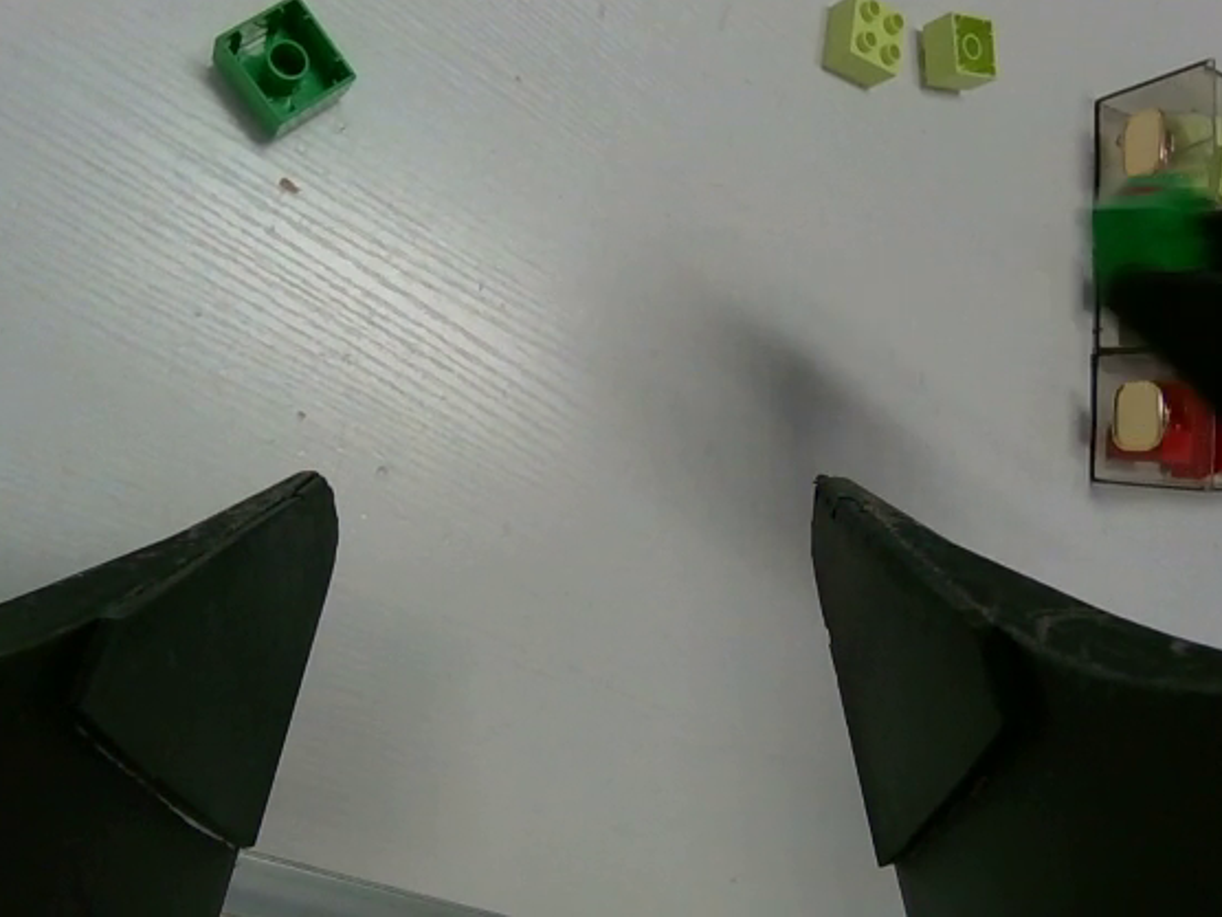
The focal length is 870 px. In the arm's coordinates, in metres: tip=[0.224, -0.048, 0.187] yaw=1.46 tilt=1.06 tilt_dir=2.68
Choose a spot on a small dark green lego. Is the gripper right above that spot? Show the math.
Small dark green lego: pixel (278, 58)
Going straight down, the gripper lands at: (327, 477)
Offset right in the picture: about -0.025 m
Offset up in the picture: about 0.139 m
Picture right, in the arm's axes = (cos(yaw), sin(yaw)) = (cos(1.46), sin(1.46)) = (0.111, 0.994)
Picture up, in the arm's axes = (-sin(yaw), cos(yaw)) = (-0.994, 0.111)
Move = offset right * picture right + offset up * picture up = -0.025 * (0.111, 0.994) + 0.139 * (-0.994, 0.111) = (-0.141, -0.009) m
Target = tip + move = (0.224, -0.048) + (-0.141, -0.009) = (0.083, -0.057) m
Length of the move = sqrt((-0.141)^2 + (-0.009)^2) = 0.141 m
Lined up (within 0.02 m)? 0.141 >= 0.02, so no
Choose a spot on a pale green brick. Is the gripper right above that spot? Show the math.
Pale green brick: pixel (864, 47)
Going straight down, the gripper lands at: (327, 477)
Offset right in the picture: about 0.232 m
Offset up in the picture: about 0.199 m
Picture right, in the arm's axes = (cos(yaw), sin(yaw)) = (cos(1.46), sin(1.46)) = (0.111, 0.994)
Picture up, in the arm's axes = (-sin(yaw), cos(yaw)) = (-0.994, 0.111)
Move = offset right * picture right + offset up * picture up = 0.232 * (0.111, 0.994) + 0.199 * (-0.994, 0.111) = (-0.172, 0.253) m
Target = tip + move = (0.224, -0.048) + (-0.172, 0.253) = (0.052, 0.205) m
Length of the move = sqrt((-0.172)^2 + 0.253^2) = 0.306 m
Lined up (within 0.02 m)? 0.306 >= 0.02, so no
